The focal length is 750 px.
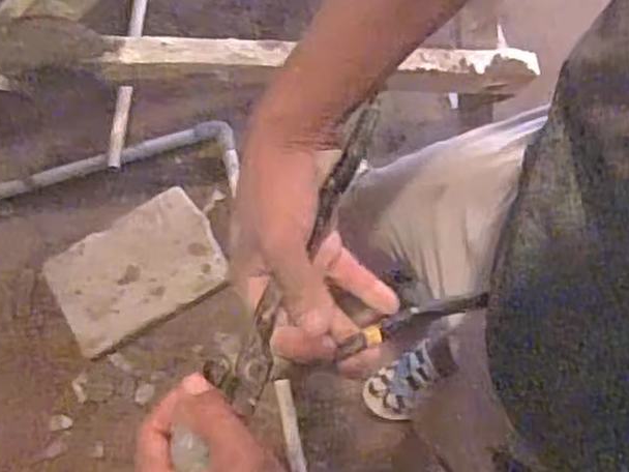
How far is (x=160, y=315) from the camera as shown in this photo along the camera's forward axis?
1.394 metres

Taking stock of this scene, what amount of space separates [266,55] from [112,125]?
24.21 inches

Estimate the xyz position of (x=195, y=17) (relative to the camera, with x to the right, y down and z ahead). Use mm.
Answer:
(-135, -247, 846)

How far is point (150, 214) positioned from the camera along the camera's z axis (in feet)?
4.515

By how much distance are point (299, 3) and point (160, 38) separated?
6.56 inches

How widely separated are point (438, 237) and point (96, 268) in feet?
2.815

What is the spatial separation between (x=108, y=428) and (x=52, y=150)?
53.8cm

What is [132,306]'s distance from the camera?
4.556 feet

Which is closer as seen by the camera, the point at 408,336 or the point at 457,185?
the point at 408,336

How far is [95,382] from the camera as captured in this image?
4.566 ft

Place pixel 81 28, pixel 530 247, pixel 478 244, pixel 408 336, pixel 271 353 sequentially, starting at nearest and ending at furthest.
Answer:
pixel 530 247 → pixel 271 353 → pixel 408 336 → pixel 478 244 → pixel 81 28

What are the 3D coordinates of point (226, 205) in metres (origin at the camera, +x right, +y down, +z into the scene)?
(-0.171, -0.059, 1.447)

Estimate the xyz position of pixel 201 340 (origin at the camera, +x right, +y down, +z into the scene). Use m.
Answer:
(-0.214, 0.196, 1.415)

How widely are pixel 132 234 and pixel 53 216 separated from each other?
0.229 m

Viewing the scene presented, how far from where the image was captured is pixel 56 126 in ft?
4.675

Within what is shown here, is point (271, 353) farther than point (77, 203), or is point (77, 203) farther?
point (77, 203)

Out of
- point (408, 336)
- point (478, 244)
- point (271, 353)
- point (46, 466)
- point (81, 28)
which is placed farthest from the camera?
point (46, 466)

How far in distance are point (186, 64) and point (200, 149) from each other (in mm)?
584

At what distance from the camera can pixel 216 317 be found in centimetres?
141.1

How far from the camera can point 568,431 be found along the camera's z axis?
36.6cm

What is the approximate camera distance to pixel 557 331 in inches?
14.76

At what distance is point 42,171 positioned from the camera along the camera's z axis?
147.2cm

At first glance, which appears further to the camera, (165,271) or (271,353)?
(165,271)
